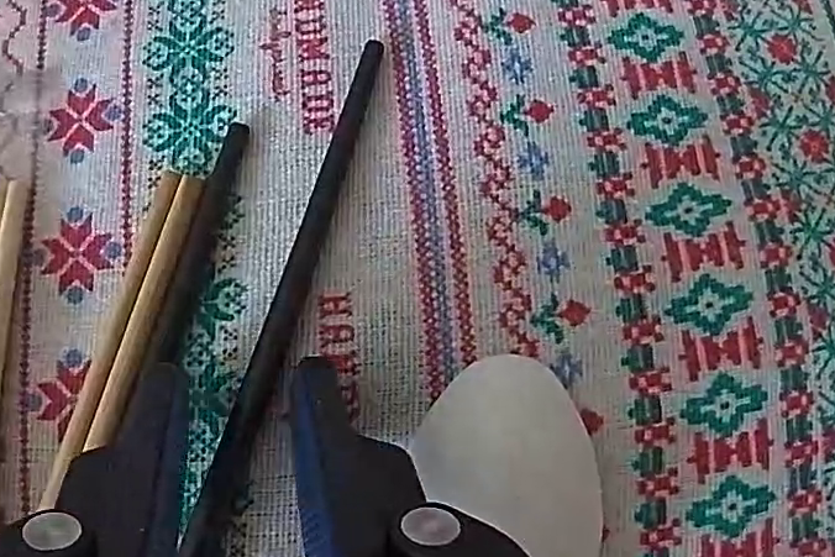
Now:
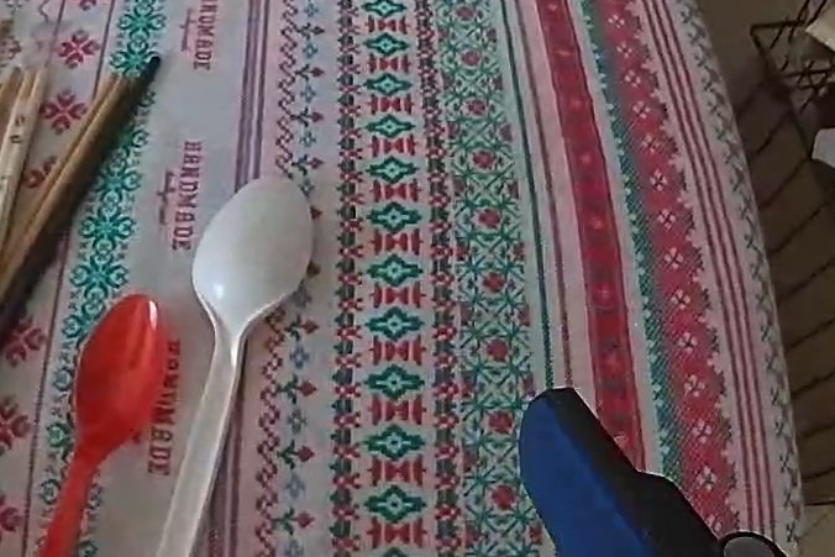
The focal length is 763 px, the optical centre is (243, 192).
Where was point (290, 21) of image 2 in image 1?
[467, 10]
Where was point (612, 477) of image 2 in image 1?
on the gripper
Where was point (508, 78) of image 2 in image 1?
out of view
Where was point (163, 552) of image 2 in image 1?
out of view
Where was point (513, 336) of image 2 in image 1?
out of view
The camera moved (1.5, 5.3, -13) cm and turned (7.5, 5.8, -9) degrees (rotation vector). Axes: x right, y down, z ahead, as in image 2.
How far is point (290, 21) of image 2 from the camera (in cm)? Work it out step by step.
In image 1: (467, 10)
Lens distortion: too large to triangulate
Depth by eye ≈ 27.9 cm
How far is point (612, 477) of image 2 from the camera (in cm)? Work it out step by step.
In image 1: it moves with the camera, so can't triangulate
Depth by eye ≈ 8.6 cm
